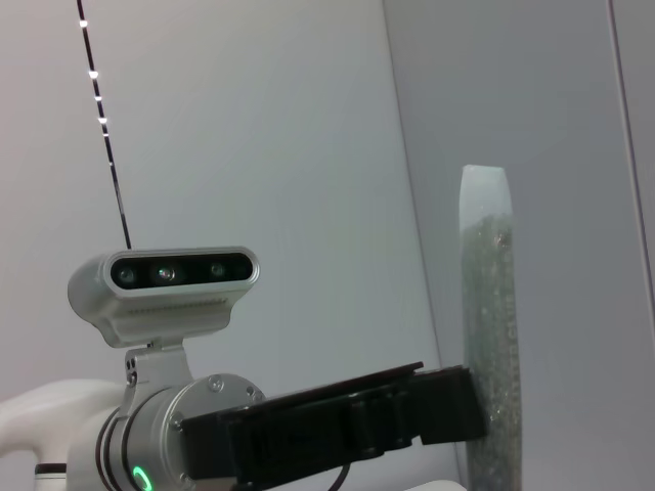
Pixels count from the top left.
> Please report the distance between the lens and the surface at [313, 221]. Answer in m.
0.782
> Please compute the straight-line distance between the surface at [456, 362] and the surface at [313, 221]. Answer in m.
0.254
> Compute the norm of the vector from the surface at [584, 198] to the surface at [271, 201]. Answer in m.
0.386
